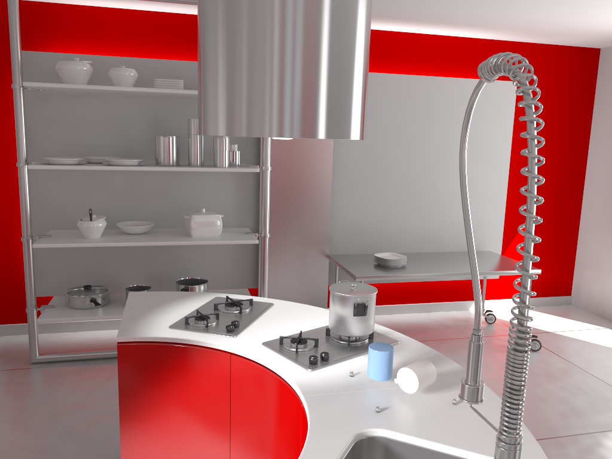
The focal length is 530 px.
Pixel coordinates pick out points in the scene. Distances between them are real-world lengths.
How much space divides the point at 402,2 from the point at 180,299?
2.56m

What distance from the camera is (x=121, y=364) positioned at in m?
2.05

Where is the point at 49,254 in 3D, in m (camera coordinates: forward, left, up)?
(4.01, 1.94, -0.19)

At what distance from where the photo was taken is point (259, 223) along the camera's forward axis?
14.1 feet

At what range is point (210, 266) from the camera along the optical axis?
4.32 metres

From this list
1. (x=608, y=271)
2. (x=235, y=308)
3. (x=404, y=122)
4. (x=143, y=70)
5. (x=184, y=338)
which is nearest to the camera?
(x=184, y=338)

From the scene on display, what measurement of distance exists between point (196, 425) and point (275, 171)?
2.49m

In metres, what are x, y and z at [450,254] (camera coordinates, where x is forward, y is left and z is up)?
(4.64, -1.27, -0.22)

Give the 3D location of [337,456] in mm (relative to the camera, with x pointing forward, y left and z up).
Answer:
(1309, -77, -561)

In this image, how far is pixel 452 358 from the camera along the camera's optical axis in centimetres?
412

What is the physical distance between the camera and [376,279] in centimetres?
386

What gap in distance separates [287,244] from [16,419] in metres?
2.23

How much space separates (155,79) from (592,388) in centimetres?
367

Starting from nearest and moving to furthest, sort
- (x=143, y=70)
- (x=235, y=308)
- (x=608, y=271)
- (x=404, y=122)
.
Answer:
(x=235, y=308) → (x=143, y=70) → (x=404, y=122) → (x=608, y=271)

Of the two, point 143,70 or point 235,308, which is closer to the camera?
point 235,308

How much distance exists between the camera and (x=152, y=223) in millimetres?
3959

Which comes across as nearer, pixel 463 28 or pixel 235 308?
pixel 235 308

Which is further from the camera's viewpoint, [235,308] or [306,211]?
[306,211]

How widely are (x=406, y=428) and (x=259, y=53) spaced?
1.22 metres

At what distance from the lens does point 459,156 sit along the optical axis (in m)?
0.99

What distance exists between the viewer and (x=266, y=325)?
7.23 feet

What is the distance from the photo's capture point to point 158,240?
367cm

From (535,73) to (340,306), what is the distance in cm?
410
